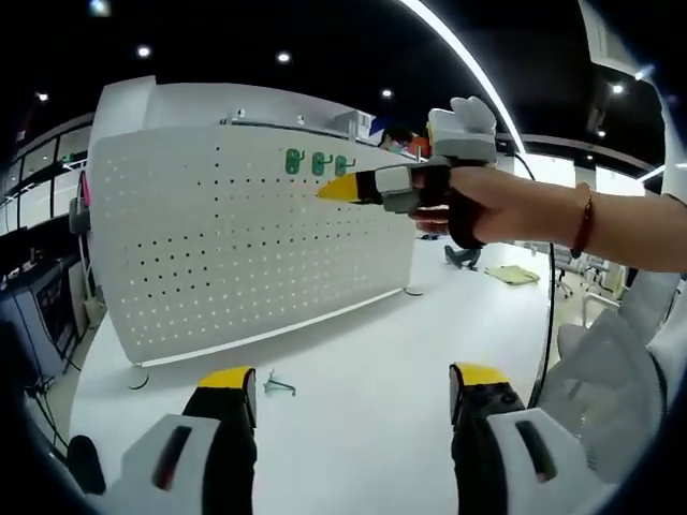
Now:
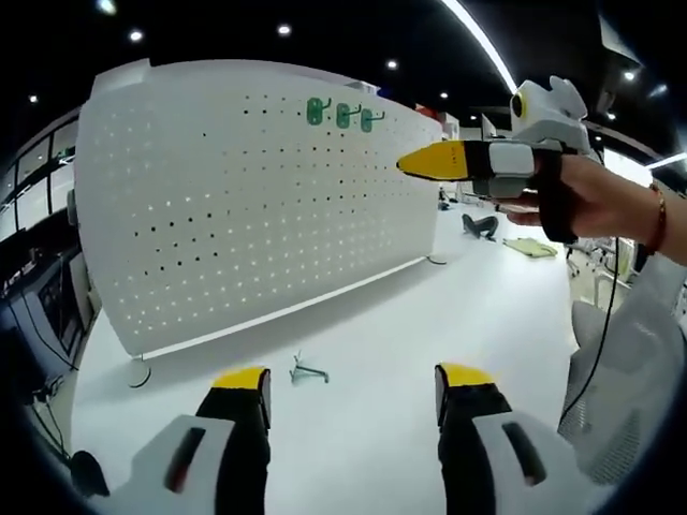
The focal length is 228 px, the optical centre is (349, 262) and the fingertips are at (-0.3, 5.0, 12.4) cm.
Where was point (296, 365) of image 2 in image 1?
[270, 379]
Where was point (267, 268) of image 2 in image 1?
[251, 298]
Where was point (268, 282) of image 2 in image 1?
[252, 310]
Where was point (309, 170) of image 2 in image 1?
[288, 213]
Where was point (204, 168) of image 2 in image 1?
[198, 212]
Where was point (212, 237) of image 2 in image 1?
[205, 270]
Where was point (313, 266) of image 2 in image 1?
[291, 297]
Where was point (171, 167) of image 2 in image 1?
[171, 209]
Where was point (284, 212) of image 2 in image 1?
[266, 251]
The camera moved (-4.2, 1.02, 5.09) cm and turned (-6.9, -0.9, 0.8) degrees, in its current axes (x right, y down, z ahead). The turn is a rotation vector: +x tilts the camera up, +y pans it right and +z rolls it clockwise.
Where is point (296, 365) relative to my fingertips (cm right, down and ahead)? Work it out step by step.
In image 1: (270, 379)
Lens distortion: too large to triangulate
Depth ~ 25.3 cm
Right of the camera ~ -6.4 cm
Down from the camera ~ 12.5 cm
From the fingertips = (right, down, depth) - fingertips = (-6.4, 12.5, 25.3) - (-0.3, 5.0, 12.4) = (-6.1, 7.5, 12.9) cm
Between the fingers? no
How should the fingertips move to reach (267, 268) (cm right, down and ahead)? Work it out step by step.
In image 1: (251, 298)
Lens distortion: too large to triangulate
Depth ~ 31.7 cm
Right of the camera ~ -11.8 cm
Down from the camera ~ 0.9 cm
From the fingertips = (right, down, depth) - fingertips = (-11.8, 0.9, 31.7) - (-0.3, 5.0, 12.4) = (-11.5, -4.1, 19.3) cm
Between the fingers? no
